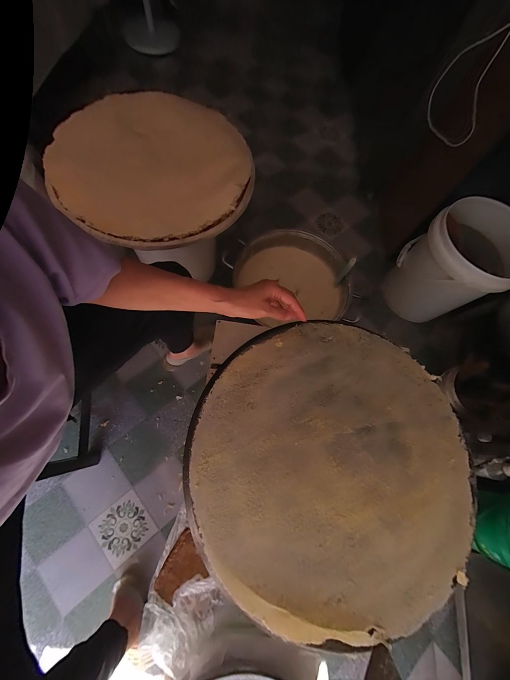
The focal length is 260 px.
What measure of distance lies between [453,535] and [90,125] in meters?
1.135

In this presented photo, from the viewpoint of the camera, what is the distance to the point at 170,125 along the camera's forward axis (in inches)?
26.90

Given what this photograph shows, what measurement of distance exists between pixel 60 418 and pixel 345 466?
0.416 metres

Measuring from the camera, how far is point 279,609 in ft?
1.203

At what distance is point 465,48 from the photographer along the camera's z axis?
0.613 meters

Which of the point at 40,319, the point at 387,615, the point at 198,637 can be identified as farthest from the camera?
the point at 198,637

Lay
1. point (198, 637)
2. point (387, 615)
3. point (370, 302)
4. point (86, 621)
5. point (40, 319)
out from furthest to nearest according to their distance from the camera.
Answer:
1. point (370, 302)
2. point (86, 621)
3. point (198, 637)
4. point (387, 615)
5. point (40, 319)

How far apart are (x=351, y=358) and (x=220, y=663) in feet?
1.919

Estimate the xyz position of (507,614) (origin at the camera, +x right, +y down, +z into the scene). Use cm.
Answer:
(67.1, 72.9, 68.9)

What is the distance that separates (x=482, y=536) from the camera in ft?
2.141

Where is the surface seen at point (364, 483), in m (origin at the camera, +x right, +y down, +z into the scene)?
(0.177, 0.233, 0.421)

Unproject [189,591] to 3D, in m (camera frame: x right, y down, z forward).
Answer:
(-0.113, 0.433, 0.447)

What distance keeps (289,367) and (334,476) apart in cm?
19.1

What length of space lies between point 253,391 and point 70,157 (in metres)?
0.705

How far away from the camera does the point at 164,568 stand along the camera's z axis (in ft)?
1.672

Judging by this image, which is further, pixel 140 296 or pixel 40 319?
pixel 140 296

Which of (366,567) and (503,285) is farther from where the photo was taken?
(503,285)

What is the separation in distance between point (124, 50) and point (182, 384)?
165.0 centimetres

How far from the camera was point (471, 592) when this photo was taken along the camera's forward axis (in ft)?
2.361

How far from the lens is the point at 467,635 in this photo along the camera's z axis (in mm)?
699

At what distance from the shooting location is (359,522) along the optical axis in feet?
1.321

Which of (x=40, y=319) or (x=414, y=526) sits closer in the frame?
(x=40, y=319)

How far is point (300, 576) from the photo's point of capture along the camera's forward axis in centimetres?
37.8
